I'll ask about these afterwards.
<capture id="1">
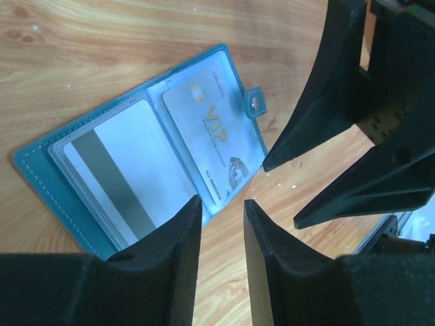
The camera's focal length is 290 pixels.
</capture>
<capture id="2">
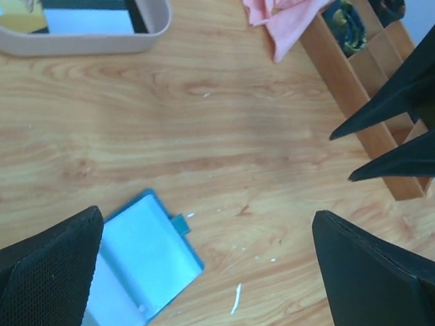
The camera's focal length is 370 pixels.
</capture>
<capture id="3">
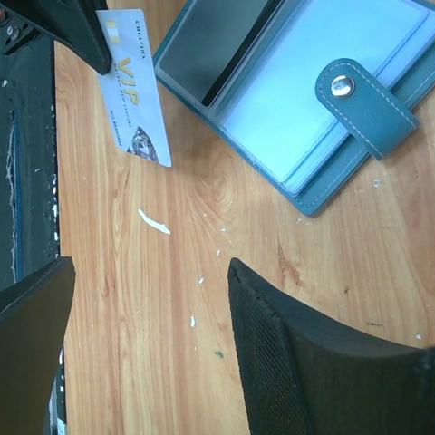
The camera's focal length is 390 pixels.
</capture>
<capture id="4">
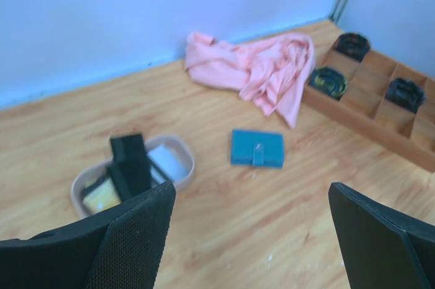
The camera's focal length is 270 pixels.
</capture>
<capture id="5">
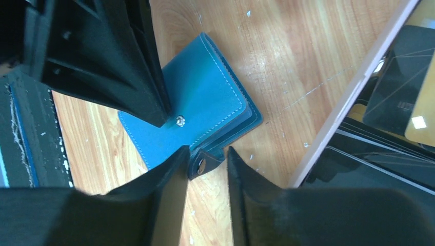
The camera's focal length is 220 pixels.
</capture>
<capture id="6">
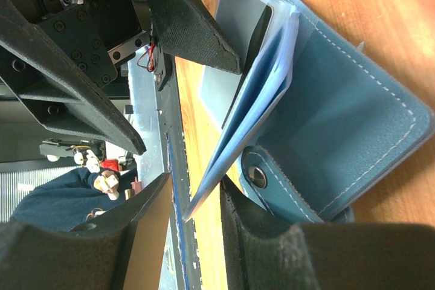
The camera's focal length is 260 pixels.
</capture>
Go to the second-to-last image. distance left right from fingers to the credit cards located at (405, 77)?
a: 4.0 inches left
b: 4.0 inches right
b
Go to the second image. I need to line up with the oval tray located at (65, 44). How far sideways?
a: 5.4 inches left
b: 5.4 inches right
a
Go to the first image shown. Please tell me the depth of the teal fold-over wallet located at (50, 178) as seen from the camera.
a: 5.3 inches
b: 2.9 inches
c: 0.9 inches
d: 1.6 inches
a
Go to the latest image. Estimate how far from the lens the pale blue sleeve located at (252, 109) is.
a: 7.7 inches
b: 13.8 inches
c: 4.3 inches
c
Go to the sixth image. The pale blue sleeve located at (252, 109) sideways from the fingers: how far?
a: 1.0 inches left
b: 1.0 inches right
b
